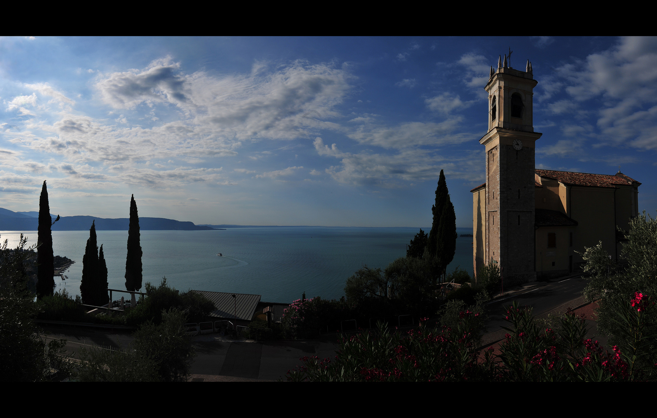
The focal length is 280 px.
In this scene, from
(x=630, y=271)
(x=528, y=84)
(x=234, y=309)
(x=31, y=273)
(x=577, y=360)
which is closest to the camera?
(x=577, y=360)

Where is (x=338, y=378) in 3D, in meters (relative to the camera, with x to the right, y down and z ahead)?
(0.18, 2.91, 4.74)

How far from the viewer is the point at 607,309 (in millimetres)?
7828

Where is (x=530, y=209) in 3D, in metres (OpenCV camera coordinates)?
(17.78, 0.05, 24.33)

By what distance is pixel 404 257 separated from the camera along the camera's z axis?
19.5 meters

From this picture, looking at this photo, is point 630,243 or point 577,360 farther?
point 630,243

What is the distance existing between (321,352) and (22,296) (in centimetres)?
1105

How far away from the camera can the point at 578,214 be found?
85.7ft

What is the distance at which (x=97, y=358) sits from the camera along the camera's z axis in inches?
243

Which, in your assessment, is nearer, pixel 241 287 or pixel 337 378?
pixel 337 378

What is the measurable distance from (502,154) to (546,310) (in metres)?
13.4

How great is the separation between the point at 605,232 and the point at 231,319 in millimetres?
34655

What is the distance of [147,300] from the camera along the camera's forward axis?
16594 mm

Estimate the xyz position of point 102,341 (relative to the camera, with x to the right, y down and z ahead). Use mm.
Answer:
(-11155, 6537, 13617)

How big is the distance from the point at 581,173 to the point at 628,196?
15.2 ft

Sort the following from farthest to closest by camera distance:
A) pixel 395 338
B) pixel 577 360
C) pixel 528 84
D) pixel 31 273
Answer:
pixel 31 273
pixel 528 84
pixel 395 338
pixel 577 360

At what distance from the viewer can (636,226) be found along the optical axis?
8.95 m

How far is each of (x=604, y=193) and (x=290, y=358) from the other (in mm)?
33007

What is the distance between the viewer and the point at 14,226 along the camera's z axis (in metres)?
48.9

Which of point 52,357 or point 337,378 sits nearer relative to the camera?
point 337,378

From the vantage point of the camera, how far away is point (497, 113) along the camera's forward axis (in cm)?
2439

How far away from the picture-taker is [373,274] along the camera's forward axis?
18.2 meters

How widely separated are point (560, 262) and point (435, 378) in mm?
27989
